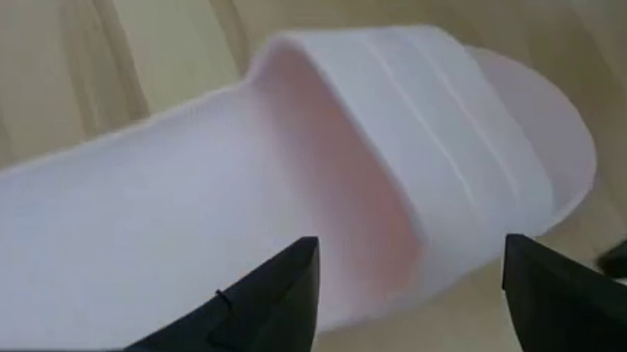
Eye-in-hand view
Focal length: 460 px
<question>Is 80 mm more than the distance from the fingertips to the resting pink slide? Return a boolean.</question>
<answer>True</answer>
